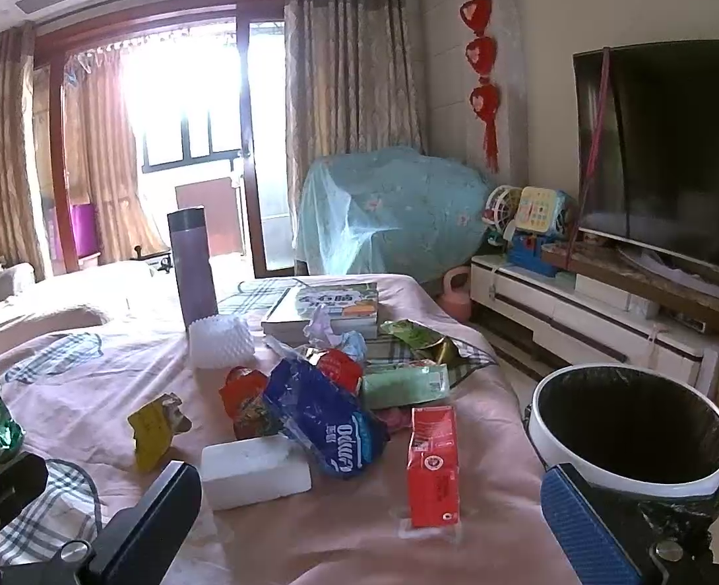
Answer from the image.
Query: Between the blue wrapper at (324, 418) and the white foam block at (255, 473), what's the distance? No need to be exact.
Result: 64 mm
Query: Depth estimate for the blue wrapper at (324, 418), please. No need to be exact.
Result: 273 mm
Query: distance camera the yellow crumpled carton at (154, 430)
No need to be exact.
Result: 298 mm
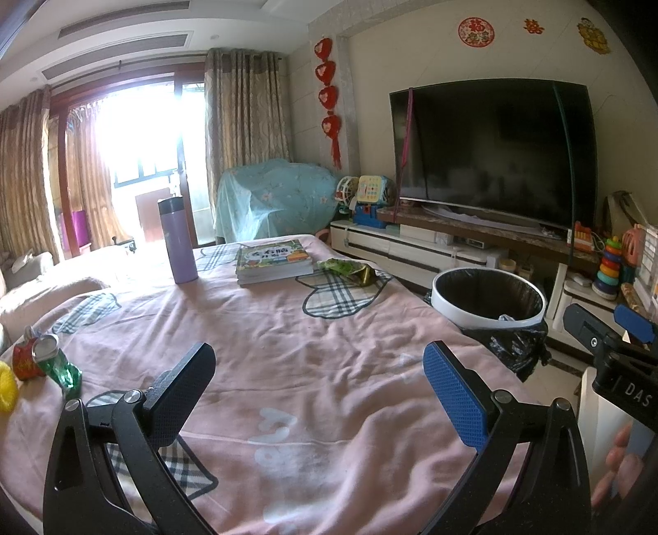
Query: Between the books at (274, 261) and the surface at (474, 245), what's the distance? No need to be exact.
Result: 1085 mm
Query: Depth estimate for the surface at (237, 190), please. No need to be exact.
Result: 2013 mm
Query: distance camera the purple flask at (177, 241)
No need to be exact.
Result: 502 mm
